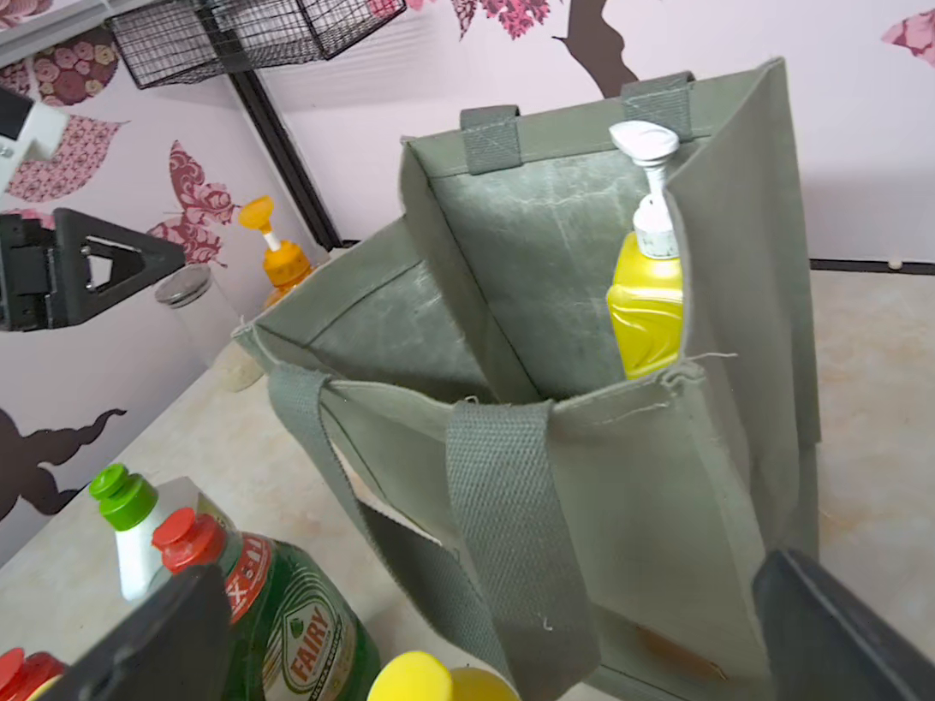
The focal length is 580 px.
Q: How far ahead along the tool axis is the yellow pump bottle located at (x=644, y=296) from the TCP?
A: 220 mm more.
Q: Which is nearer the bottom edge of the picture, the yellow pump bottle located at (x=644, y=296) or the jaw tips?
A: The jaw tips are nearer the bottom of the picture than the yellow pump bottle located at (x=644, y=296).
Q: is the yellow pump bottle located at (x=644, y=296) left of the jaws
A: No
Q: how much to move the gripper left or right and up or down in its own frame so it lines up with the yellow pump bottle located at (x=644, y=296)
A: It's 82 mm to the right and 71 mm down.
